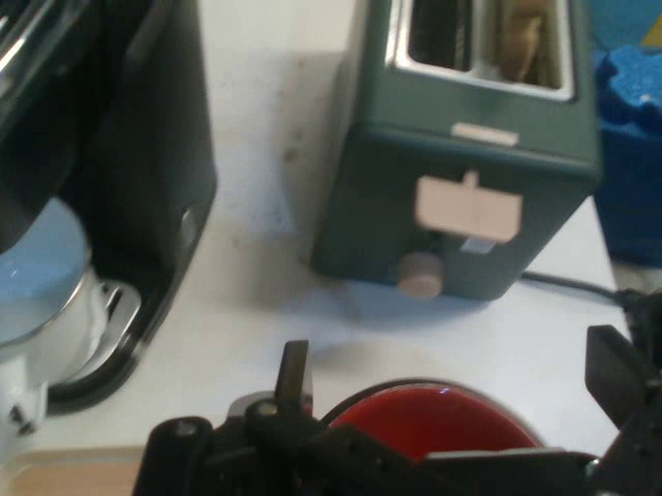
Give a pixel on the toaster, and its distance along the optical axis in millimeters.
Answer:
(465,176), 307 millimeters

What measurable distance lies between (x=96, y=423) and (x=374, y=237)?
0.19 m

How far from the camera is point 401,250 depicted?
1.248ft

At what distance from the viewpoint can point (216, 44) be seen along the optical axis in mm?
517

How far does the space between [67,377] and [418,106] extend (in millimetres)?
232

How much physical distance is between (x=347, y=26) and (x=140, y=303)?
0.32m

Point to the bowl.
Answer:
(434,419)

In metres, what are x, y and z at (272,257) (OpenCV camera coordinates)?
(-0.041, 0.007, 0.427)

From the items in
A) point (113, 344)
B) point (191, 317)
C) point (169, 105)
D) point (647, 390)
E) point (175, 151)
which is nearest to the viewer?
point (647, 390)

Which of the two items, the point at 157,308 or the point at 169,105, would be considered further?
the point at 157,308

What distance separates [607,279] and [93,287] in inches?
13.85

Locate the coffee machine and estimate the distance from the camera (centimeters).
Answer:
(125, 155), 29.0 centimeters

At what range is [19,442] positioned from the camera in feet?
1.14

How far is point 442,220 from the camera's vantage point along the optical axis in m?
0.29

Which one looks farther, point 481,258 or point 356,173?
point 481,258

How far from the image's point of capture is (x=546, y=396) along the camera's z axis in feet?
1.34

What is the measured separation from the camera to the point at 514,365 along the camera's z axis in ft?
1.36

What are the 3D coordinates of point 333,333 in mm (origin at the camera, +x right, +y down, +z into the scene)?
(1, 56, 407)

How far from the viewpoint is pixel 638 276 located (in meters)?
1.09

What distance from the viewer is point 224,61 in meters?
0.51
